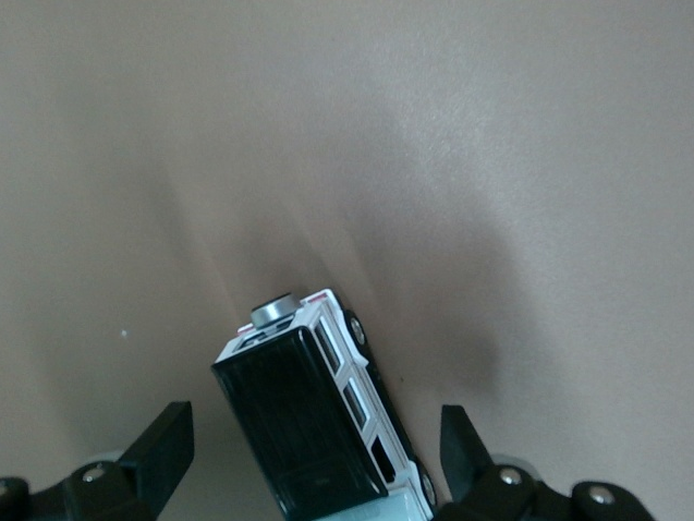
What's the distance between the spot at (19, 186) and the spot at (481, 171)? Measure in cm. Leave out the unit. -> 23.7
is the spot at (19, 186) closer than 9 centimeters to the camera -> no
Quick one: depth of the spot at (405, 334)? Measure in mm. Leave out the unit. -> 193
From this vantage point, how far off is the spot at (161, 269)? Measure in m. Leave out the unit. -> 0.213
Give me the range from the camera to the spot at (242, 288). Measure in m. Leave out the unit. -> 0.206
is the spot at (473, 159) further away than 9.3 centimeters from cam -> yes
